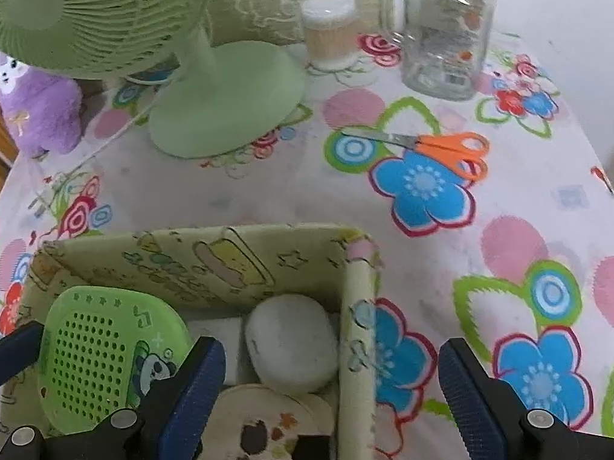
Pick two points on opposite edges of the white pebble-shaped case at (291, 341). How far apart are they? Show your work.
Real size ~ 5.4 cm
Endpoints: (283, 294), (301, 395)
Size in the image = sqrt((301 - 283)**2 + (395 - 294)**2) = 103 px
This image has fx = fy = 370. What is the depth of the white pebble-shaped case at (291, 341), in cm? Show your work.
Distance = focal length * real size / size in the image = 370 * 5.4 / 103 = 19.4 cm
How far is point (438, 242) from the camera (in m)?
0.258
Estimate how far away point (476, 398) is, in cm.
8.5
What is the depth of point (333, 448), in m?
0.170
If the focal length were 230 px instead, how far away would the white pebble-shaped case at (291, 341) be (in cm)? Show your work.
Distance = focal length * real size / size in the image = 230 * 5.4 / 103 = 12.1 cm
